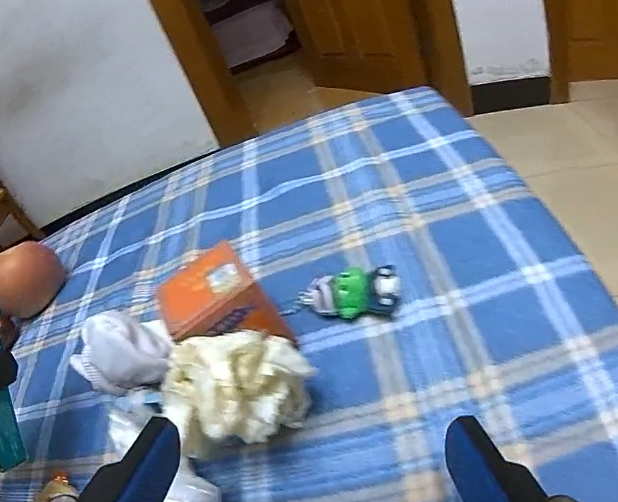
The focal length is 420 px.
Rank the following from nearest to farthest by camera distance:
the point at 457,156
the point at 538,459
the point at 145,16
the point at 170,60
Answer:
1. the point at 538,459
2. the point at 457,156
3. the point at 145,16
4. the point at 170,60

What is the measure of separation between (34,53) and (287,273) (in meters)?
1.69

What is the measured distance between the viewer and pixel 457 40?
131.3cm

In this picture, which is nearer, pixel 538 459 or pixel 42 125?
pixel 538 459

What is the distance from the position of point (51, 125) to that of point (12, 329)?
5.097ft

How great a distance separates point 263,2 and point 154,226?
10.969 ft

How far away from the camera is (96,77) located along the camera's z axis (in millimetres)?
1384

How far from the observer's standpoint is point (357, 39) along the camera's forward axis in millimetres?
1794

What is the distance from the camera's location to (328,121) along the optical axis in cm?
39.5

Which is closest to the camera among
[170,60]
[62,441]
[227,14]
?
[62,441]

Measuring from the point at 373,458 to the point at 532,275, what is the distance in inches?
4.71

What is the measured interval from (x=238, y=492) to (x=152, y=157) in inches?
66.30

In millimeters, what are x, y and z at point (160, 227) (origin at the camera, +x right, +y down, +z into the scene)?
(-130, -23, 353)

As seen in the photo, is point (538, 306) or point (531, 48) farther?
point (531, 48)

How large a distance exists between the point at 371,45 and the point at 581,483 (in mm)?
1946

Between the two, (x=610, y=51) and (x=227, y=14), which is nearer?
(x=610, y=51)

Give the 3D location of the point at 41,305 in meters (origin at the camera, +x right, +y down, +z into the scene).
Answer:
(-0.241, 0.041, 0.322)

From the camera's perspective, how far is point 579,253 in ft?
0.63

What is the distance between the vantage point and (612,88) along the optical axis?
143.1 cm

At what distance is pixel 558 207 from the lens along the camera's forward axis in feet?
3.32

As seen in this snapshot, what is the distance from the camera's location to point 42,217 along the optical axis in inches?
69.22

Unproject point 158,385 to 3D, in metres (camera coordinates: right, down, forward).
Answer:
(-0.078, 0.067, 0.198)

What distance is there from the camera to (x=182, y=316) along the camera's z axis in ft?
0.57
